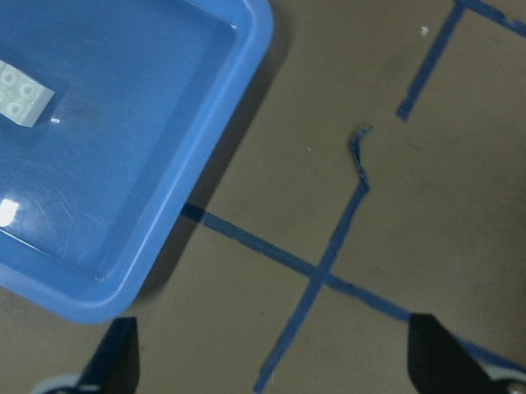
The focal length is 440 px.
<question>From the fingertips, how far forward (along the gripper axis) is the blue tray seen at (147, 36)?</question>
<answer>18.9cm</answer>
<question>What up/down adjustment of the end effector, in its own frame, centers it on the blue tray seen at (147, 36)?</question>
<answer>Up by 13.9cm</answer>
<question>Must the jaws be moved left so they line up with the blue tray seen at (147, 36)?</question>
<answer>Yes</answer>
